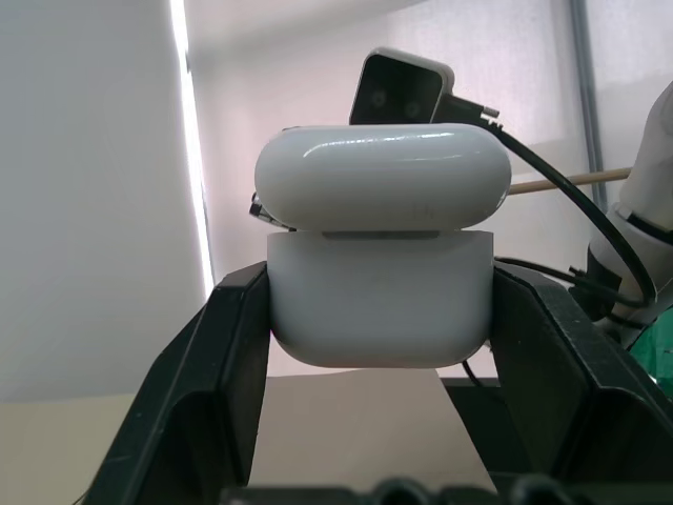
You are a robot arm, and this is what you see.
Prompt: Depth reading at point (404, 366)?
Response: ~9.0 centimetres

Prompt: What distance is point (263, 181) from the camera at?
Response: ~7.8 centimetres

Prompt: What's the distance to point (606, 267) from the camera position?
Response: ~28.6 centimetres

